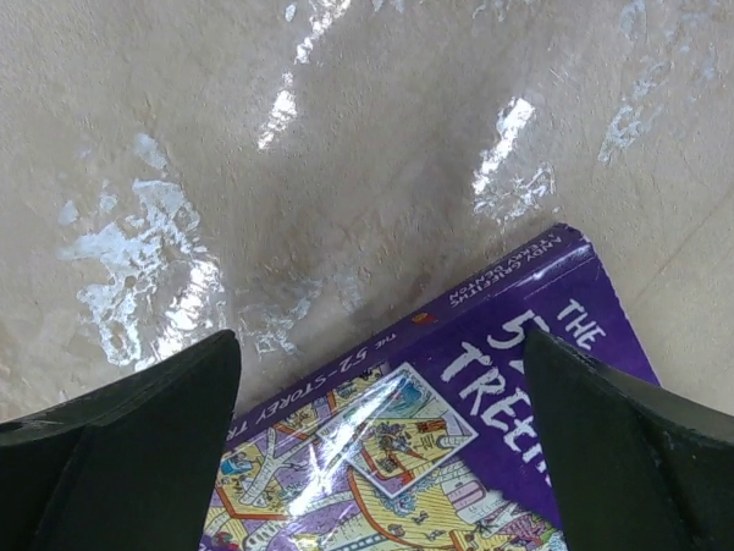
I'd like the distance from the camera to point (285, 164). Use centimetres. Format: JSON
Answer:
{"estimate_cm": 14.9}
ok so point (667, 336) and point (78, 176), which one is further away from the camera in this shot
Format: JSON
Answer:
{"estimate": "point (667, 336)"}
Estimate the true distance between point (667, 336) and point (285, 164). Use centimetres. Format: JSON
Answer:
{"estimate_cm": 15.1}
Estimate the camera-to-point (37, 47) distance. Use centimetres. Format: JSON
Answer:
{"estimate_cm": 13.7}
